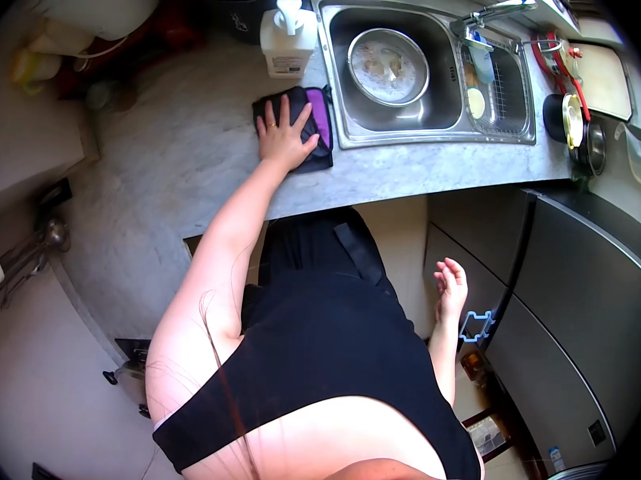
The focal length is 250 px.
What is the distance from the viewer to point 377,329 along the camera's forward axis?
283 millimetres

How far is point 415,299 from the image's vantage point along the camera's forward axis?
5.816 feet

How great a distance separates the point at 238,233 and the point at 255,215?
0.182 ft

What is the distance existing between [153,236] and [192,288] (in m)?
0.454

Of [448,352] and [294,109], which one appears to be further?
[294,109]

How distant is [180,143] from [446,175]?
69.3 centimetres

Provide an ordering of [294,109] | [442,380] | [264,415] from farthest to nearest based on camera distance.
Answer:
1. [294,109]
2. [442,380]
3. [264,415]

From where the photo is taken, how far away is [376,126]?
0.744 meters

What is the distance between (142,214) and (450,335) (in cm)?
79.7

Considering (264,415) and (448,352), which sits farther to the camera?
(448,352)

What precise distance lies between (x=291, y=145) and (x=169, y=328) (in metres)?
0.417

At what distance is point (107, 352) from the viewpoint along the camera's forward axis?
0.733 m

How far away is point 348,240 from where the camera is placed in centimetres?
51.8

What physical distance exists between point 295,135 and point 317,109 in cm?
7.7

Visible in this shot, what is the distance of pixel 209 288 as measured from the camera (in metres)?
0.252

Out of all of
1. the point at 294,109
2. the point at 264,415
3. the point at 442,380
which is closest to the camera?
the point at 264,415

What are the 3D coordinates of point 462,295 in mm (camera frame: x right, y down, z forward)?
(296, 112, 436)

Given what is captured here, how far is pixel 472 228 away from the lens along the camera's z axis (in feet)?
4.661

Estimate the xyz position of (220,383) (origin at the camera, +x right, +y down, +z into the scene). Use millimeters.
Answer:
(-74, 110, 151)

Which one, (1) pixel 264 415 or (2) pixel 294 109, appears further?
(2) pixel 294 109

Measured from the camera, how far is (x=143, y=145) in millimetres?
462

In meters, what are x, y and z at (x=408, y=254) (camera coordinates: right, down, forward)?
(0.812, 0.129, 2.144)

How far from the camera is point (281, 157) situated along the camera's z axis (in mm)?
471
